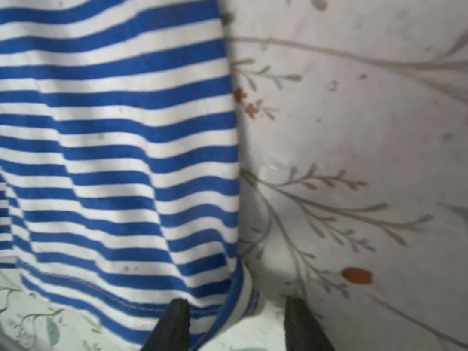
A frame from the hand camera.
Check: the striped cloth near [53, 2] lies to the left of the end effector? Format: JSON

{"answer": true}

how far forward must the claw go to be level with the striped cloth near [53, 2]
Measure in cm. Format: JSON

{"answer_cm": 4.3}

